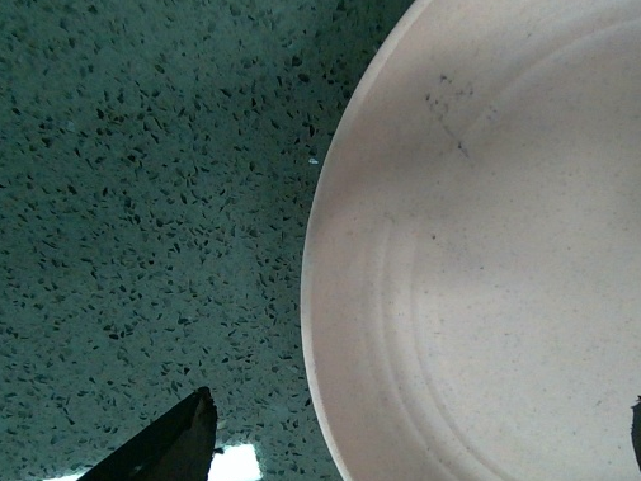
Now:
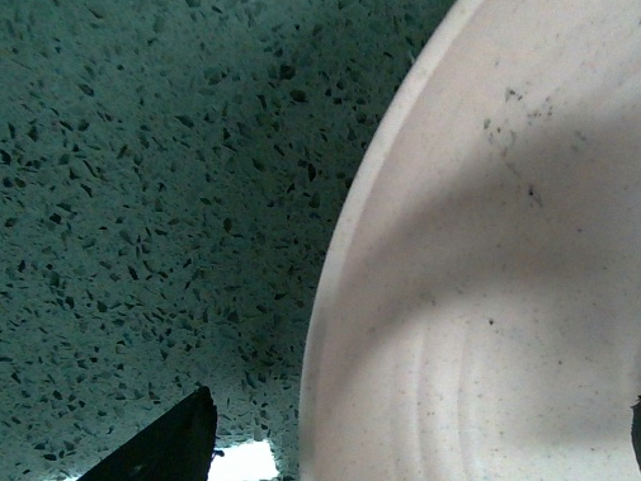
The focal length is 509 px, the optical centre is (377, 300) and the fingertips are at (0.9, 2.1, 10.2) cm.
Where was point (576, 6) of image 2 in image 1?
[483, 24]
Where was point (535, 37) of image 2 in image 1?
[457, 42]
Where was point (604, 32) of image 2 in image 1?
[505, 40]
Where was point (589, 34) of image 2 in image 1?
[495, 41]
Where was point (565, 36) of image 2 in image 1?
[478, 42]
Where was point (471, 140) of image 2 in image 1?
[417, 108]
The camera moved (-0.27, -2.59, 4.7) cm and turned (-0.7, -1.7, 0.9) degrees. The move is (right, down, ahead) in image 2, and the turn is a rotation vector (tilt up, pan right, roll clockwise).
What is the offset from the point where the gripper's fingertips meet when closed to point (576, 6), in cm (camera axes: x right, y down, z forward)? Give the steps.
Match in image 1: (483, 24)
Lens distortion: small
Corrected for the turn = (483, 24) rotated by (0.7, 1.7, -0.9) degrees = (495, 12)
Disparity in x = 495 - 576 = -81 px
Pixels from centre = 495 - 377 = 118 px
Depth = (focal length × move right - pixels from centre × move ahead) / disparity = (509 × (-0.27) - 118 × 4.7) / (-81) = (-137.43 - 554.6) / (-81) = -692.03 / (-81) = 8.5 cm
Right of the camera = (x - centre x) × depth / focal length = (576 - 377) × 8.5 / 509 = 3.3 cm
Down from the camera = (y - centre y) × depth / focal length = (6 - 300) × 8.5 / 509 = -4.9 cm
Offset = (right, down, depth) - fingertips = (3.3, -4.9, 8.5) - (0.9, 2.1, 10.2) = (2.4, -7.0, -1.7) cm
Between the fingers? no
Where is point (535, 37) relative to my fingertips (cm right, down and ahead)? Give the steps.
Match in image 1: (457, 42)
Lens distortion: small
Corrected for the turn = (457, 42) rotated by (0.7, 1.7, -0.9) degrees = (469, 31)
Disparity in x = 469 - 535 = -66 px
Pixels from centre = 469 - 377 = 92 px
Depth = (focal length × move right - pixels from centre × move ahead) / disparity = (509 × (-0.27) - 92 × 4.7) / (-66) = (-137.43 - 432.4) / (-66) = -569.83 / (-66) = 8.6 cm
Right of the camera = (x - centre x) × depth / focal length = (535 - 377) × 8.6 / 509 = 2.7 cm
Down from the camera = (y - centre y) × depth / focal length = (37 - 300) × 8.6 / 509 = -4.4 cm
Offset = (right, down, depth) - fingertips = (2.7, -4.4, 8.6) - (0.9, 2.1, 10.2) = (1.8, -6.5, -1.6) cm
Between the fingers? no
